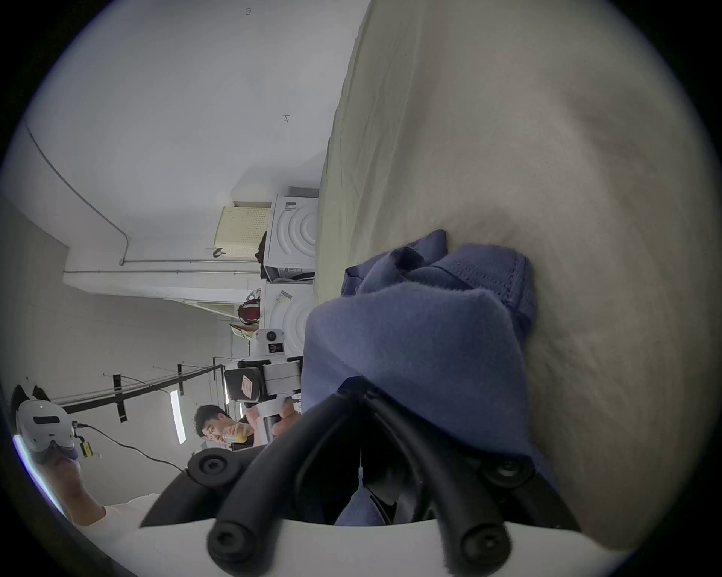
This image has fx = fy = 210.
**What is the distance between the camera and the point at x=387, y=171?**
That's 0.164 m.

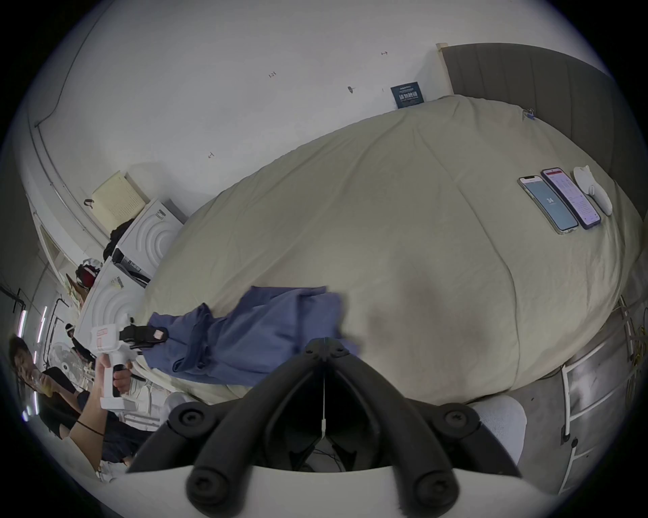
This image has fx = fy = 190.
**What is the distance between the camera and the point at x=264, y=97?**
That's 0.800 m.

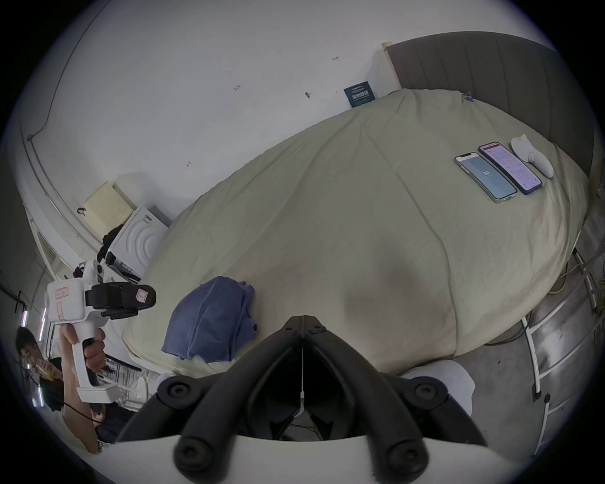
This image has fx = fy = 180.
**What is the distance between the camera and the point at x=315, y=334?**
That's 0.080 m.

